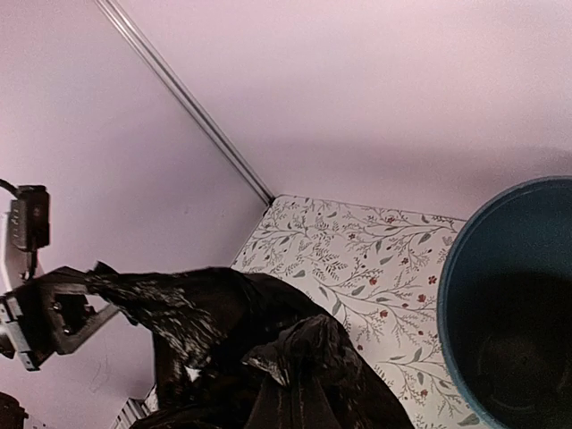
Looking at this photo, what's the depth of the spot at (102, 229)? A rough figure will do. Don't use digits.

Sixty centimetres

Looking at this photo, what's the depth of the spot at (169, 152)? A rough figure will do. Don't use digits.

Sixty-nine centimetres

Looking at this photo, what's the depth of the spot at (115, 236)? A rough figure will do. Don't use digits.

Sixty-three centimetres

